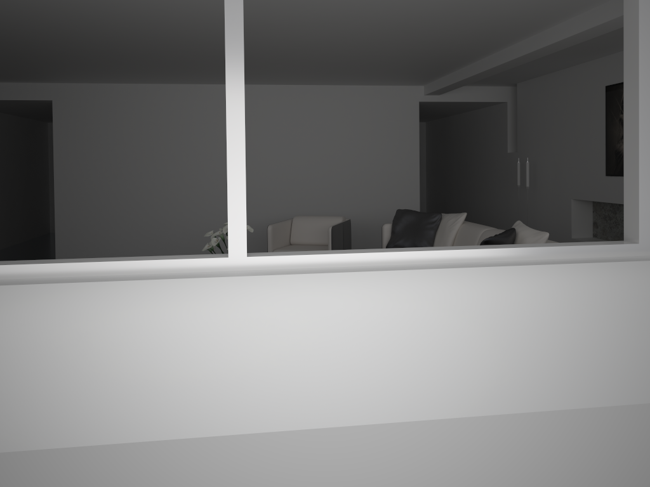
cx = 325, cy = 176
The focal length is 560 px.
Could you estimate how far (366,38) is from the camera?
17.1 ft

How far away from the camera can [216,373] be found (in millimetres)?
2741

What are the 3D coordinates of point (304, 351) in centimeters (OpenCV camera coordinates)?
(-10, 88, 280)

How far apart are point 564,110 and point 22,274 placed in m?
6.48

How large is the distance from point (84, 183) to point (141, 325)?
18.6 ft

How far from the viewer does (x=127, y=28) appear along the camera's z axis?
4.71 metres

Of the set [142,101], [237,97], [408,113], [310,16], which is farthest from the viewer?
[408,113]

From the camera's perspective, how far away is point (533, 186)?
25.7 feet

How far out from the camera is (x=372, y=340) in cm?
284

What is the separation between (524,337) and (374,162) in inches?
215

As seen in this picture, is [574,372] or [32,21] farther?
[32,21]

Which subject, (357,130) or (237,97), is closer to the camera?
(237,97)

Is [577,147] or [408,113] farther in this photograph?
[408,113]

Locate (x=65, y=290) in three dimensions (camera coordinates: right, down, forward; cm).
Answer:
(-122, 54, 264)

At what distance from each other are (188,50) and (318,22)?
1.68m

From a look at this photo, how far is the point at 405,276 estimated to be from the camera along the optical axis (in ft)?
9.39

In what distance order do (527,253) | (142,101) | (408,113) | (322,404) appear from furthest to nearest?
(408,113)
(142,101)
(322,404)
(527,253)

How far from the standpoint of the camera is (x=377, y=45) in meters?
5.50

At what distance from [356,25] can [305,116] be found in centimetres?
353

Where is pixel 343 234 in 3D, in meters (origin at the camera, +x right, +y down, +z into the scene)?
(0.21, 0.67, 6.49)

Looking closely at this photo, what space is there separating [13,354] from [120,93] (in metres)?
5.73

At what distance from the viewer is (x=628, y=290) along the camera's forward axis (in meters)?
3.03

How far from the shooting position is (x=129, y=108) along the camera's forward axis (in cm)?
783
